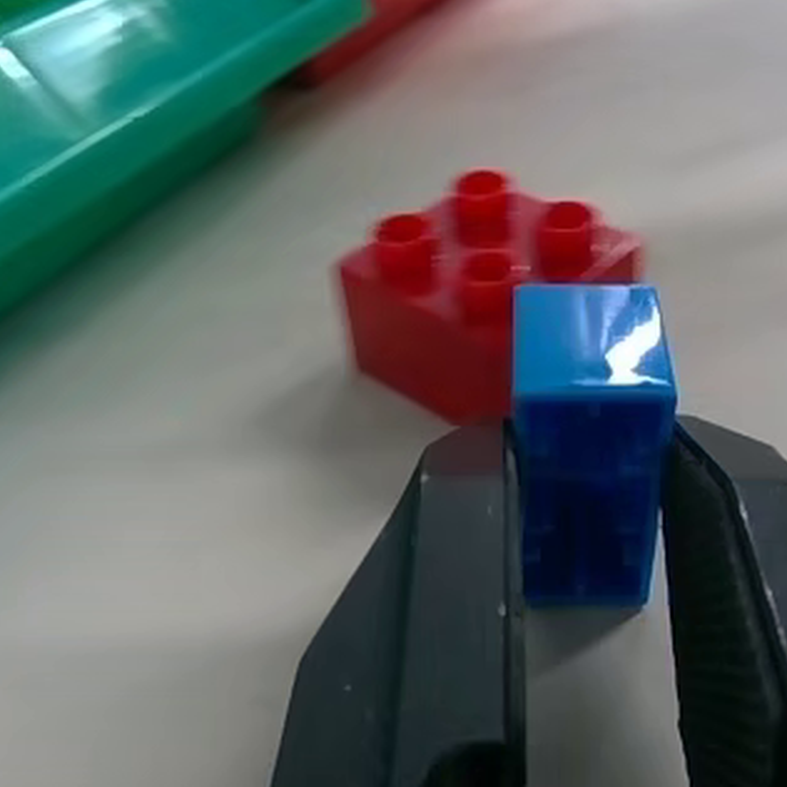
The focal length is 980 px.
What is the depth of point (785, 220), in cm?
18.9
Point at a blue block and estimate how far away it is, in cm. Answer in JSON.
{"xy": [589, 442], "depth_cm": 9.5}
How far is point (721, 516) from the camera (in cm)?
7.6
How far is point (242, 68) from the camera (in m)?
0.192
